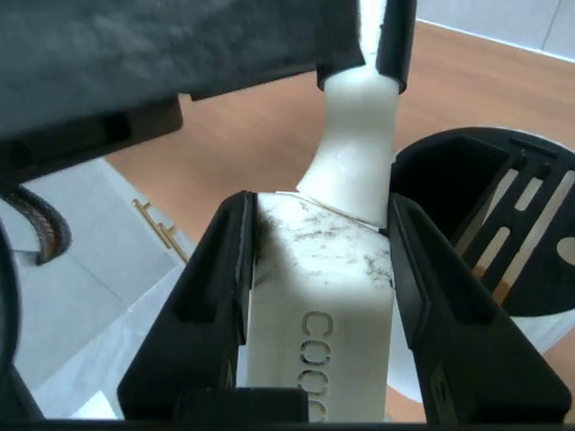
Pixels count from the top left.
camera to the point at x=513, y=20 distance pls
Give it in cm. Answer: 62.0cm.
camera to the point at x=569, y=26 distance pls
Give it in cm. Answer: 57.0cm.
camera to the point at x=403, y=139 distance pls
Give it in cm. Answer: 58.6cm.
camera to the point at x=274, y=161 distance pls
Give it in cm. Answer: 61.6cm.
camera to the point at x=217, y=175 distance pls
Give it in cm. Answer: 61.9cm.
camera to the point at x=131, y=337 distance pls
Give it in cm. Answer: 134.6cm.
